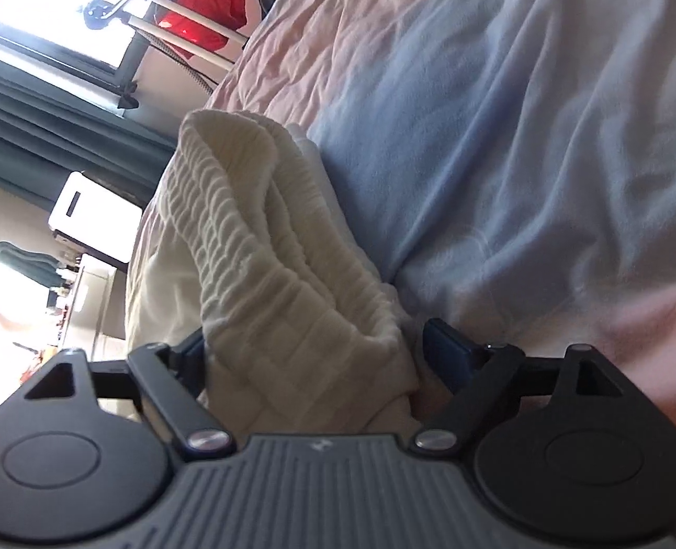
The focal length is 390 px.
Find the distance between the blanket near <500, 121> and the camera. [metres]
Around 0.149 m
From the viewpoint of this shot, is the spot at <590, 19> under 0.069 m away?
No
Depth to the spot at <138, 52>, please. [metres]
Around 1.342 m
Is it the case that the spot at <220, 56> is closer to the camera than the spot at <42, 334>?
Yes
